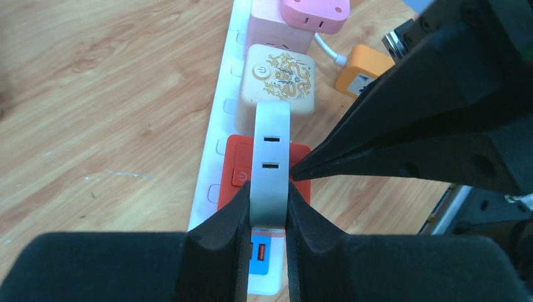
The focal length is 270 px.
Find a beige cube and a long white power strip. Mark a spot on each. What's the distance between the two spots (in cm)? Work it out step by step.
Beige cube: at (278, 72), depth ≈ 20.5 cm
Long white power strip: at (267, 268), depth ≈ 20.9 cm
Difference in the image plane ≈ 15.1 cm
Depth difference = 20.9 - 20.5 = 0.4 cm
Distance = √(difference in the image plane² + depth difference²) = √(15.1² + 0.4²) = 15.1 cm
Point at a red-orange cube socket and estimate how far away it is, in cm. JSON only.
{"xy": [239, 146], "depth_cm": 18.2}
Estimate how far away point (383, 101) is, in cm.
10.4
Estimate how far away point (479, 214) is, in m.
0.29
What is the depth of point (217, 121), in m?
0.25
